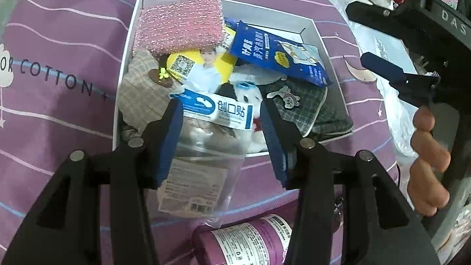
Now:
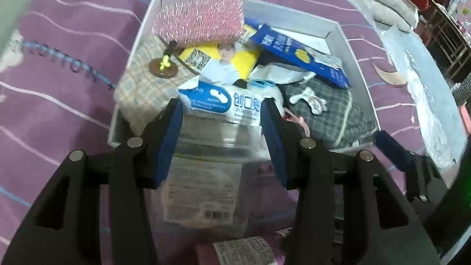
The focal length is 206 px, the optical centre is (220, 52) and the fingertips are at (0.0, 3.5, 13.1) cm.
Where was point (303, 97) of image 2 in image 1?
[279, 94]
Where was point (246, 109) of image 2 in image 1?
[230, 113]
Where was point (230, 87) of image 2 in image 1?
[214, 95]
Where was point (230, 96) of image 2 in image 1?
[214, 102]
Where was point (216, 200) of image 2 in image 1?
[202, 194]
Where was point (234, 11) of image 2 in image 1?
[215, 16]
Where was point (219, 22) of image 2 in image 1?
[202, 29]
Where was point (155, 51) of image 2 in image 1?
[149, 63]
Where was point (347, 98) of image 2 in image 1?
[321, 96]
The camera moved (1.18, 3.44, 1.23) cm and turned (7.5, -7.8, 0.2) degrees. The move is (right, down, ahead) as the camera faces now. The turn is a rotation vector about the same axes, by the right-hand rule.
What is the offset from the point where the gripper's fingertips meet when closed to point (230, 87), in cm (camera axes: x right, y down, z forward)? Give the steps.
In image 1: (214, 95)
Lens distortion: small
Without the rotation = (214, 95) rotated by (-7.5, 7.8, -0.2) degrees = (243, 124)
Parallax in y = 124 - 87 = 37 px
Pixels from centre = 124 - 52 = 72 px
Depth = (focal length * move down - pixels from centre * move ahead) / parallax = (206 * 3.44 - 72 * 1.23) / 37 = (708.64 - 88.56) / 37 = 620.08 / 37 = 16.8 cm
Right of the camera = (x - centre x) * depth / focal length = (230 - 220) * 16.8 / 206 = 0.8 cm
Down from the camera = (y - centre y) * depth / focal length = (87 - 52) * 16.8 / 206 = 2.9 cm
Offset = (right, down, depth) - fingertips = (0.8, 2.9, 16.8) - (0.0, 3.5, 13.1) = (0.8, -0.6, 3.7) cm
Between the fingers? no
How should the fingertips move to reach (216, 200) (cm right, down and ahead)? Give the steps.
In image 1: (202, 194)
Lens distortion: too large to triangulate
Estimated depth: about 10.9 cm
Right of the camera: about -0.2 cm
Down from the camera: about 9.7 cm
Offset = (right, down, depth) - fingertips = (-0.2, 9.7, 10.9) - (0.0, 3.5, 13.1) = (-0.2, 6.2, -2.2) cm
Between the fingers? no
